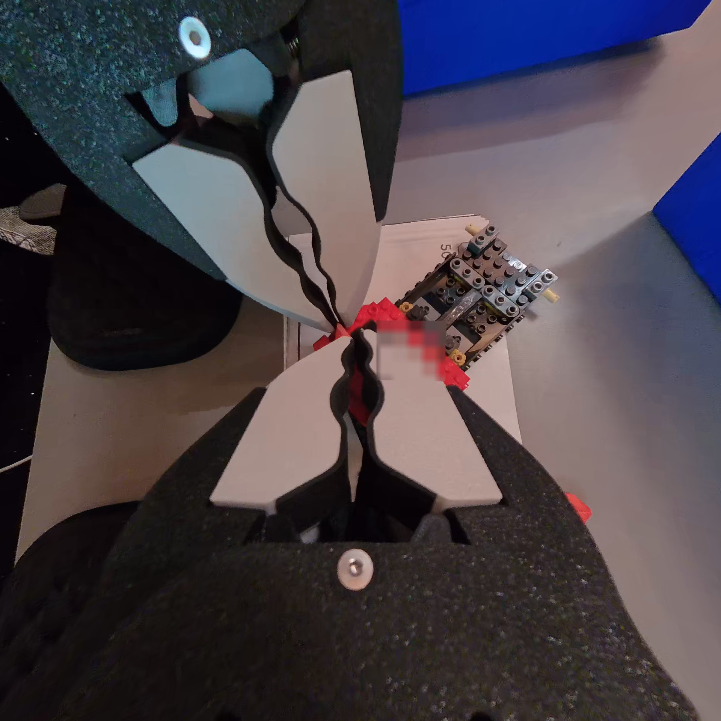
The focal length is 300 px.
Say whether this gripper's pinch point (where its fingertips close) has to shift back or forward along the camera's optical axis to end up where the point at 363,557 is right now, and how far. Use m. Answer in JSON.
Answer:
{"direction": "back", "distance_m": 0.092}

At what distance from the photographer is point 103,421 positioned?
0.188m

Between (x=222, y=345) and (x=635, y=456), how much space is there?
0.236m

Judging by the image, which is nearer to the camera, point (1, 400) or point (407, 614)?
point (407, 614)

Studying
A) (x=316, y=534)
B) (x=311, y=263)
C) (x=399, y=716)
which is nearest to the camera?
(x=399, y=716)

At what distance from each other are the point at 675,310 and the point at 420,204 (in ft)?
0.513

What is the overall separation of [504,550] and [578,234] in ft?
0.649

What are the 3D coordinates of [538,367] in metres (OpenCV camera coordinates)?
(0.098, 0.004, 0.167)

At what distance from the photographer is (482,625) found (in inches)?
1.72

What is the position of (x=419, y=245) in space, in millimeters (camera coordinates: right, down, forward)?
(37, -72, 190)

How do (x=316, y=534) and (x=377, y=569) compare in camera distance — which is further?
(x=316, y=534)

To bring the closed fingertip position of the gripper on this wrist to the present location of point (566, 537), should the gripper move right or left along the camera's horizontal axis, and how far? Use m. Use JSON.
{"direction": "right", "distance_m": 0.040}

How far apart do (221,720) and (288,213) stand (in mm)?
226

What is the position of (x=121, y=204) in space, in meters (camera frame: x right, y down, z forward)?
(-0.068, -0.045, 0.086)

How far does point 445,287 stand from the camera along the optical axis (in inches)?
7.13

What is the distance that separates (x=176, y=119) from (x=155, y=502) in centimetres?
9.2

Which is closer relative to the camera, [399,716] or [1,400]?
[399,716]

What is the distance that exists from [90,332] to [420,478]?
21.4 centimetres

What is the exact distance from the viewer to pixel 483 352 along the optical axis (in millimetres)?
170

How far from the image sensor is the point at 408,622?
0.044 metres

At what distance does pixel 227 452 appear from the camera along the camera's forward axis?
0.074m

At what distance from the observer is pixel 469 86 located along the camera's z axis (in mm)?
218

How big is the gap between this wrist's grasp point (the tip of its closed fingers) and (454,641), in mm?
114

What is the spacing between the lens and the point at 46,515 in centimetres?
17.7

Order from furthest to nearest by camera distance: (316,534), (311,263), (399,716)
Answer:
(311,263) > (316,534) > (399,716)

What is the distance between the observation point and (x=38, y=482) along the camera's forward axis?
7.20 inches

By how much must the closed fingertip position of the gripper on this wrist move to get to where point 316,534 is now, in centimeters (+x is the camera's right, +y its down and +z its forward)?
(-2.2, 10.0, 1.3)
